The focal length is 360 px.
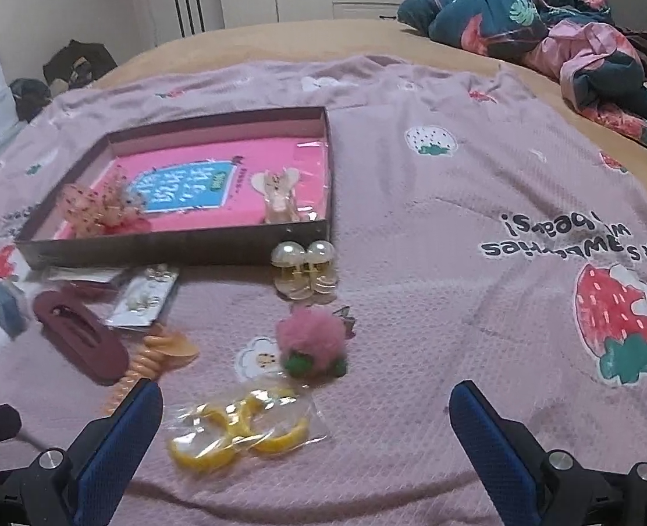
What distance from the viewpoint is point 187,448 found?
154 millimetres

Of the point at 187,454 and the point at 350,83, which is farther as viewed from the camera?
the point at 350,83

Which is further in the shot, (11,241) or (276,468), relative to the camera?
(11,241)

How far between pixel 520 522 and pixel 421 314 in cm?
16.7

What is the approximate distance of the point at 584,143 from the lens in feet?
1.298

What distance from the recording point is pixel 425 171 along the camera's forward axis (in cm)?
33.5

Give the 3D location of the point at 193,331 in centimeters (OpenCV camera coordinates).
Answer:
(-8.6, 4.5, 22.2)

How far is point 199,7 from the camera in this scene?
8.026ft

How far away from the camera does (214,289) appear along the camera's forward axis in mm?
250

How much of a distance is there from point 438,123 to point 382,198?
0.625 ft

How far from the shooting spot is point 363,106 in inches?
18.53

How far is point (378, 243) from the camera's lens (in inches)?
10.69

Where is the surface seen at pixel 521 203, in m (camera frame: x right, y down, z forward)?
(0.188, -0.059, 0.300)

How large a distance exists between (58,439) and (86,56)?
2.466m

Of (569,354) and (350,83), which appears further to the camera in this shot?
(350,83)

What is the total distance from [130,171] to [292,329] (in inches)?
13.31

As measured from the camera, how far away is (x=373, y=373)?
19.4 cm

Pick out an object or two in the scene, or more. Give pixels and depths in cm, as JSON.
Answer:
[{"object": "pearl clip", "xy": [304, 266], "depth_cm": 23.9}, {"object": "frilly bow", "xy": [93, 208], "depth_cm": 28.8}, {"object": "pink pompom", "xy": [312, 339], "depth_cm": 18.4}, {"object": "small clip", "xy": [281, 197], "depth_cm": 27.2}, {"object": "tray", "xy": [170, 248], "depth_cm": 25.3}]
